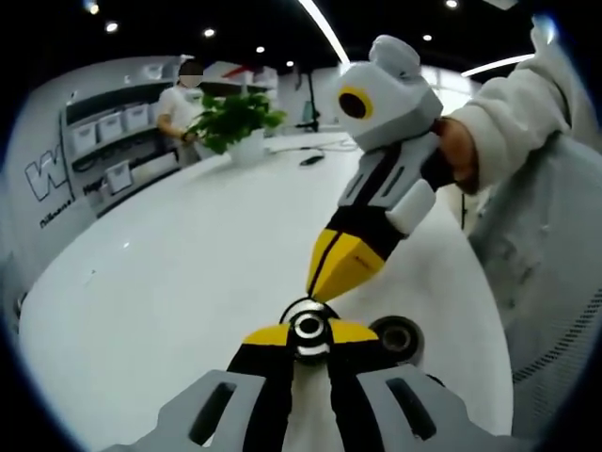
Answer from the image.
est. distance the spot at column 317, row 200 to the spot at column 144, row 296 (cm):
30
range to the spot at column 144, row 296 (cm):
17
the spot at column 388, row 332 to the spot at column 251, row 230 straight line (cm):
22
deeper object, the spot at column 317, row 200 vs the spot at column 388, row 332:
spot at column 317, row 200
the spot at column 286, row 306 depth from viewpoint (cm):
16
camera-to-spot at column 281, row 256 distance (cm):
22
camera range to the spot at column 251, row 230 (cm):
28
